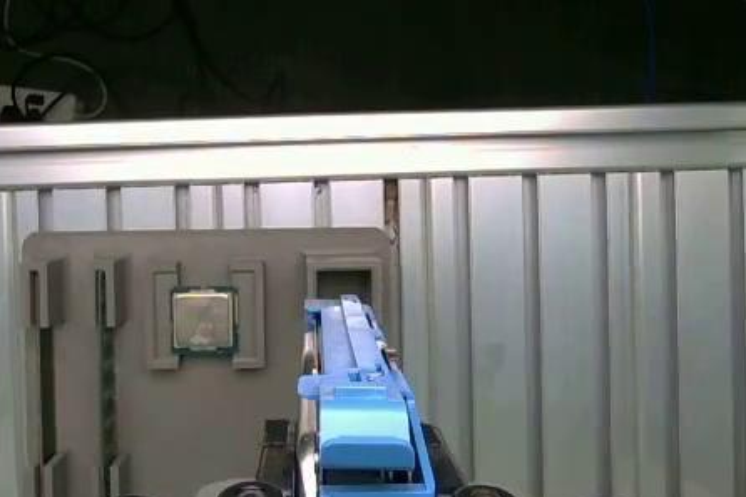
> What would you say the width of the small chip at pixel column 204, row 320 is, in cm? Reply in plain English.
About 3.5 cm.
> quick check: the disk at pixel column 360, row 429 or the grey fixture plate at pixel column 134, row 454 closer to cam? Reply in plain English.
The nearer one is the disk.
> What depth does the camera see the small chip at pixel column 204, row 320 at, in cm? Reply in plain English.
35.8 cm from the camera.
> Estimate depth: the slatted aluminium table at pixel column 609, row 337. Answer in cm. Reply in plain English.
The slatted aluminium table at pixel column 609, row 337 sits about 37.8 cm away.
